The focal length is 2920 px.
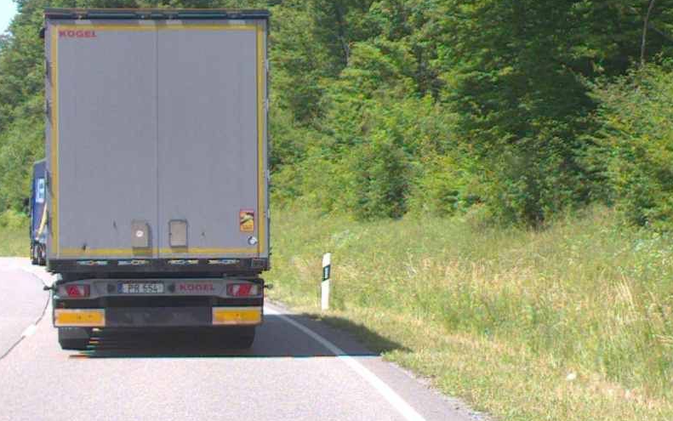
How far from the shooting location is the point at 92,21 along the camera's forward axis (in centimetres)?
3244

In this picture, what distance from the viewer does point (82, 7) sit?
3239 centimetres

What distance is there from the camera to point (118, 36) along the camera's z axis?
32356 mm

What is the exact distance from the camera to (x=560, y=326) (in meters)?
36.1

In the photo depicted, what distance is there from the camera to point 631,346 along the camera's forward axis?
2927 cm

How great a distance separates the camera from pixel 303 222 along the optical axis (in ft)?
107

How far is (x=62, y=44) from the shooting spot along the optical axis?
32.2m

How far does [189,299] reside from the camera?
116 ft
